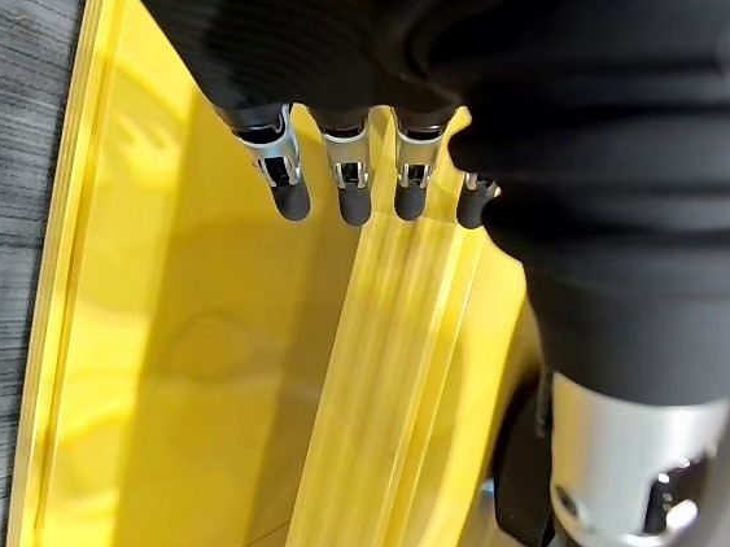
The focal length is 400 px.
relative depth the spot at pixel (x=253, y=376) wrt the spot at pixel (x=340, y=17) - 39.2 cm
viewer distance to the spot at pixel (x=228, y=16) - 6.9 cm
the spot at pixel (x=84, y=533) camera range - 35.4 cm
